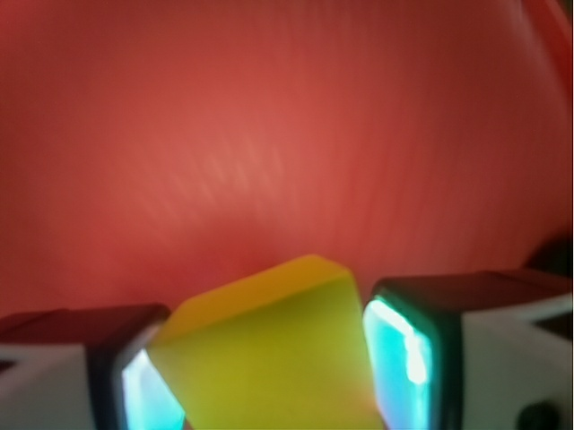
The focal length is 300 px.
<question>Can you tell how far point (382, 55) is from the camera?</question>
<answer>Roughly 3.8 inches.</answer>
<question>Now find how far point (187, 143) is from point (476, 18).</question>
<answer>My estimate is 4.6 inches.</answer>
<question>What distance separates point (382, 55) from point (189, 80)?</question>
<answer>About 2.5 inches, straight-line.</answer>
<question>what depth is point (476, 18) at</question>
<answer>About 4.0 inches.</answer>
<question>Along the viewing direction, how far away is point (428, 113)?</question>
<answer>About 3.9 inches from the camera.</answer>
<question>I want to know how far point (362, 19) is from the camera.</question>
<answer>3.8 inches from the camera.</answer>
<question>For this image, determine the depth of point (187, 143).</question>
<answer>Depth: 3.5 inches.</answer>
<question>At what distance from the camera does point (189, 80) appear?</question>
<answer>Approximately 3.5 inches.</answer>
